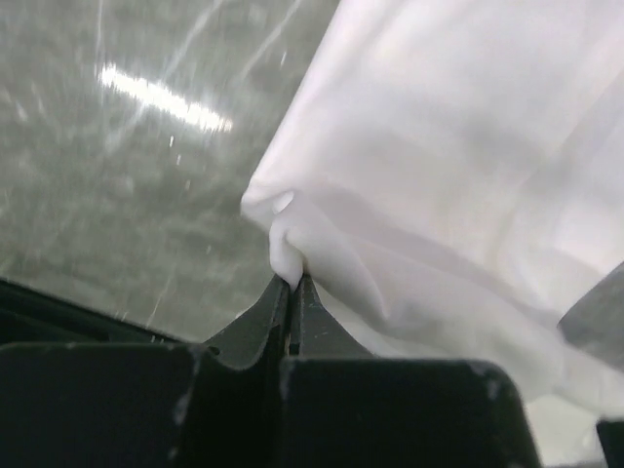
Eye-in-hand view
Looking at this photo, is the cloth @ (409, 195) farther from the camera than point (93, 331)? No
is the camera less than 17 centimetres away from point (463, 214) No
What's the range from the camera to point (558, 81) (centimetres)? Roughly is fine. About 20 centimetres
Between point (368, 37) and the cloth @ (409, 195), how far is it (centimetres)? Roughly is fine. About 9 centimetres
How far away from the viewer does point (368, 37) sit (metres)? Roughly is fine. About 0.19 metres
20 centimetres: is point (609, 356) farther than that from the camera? Yes
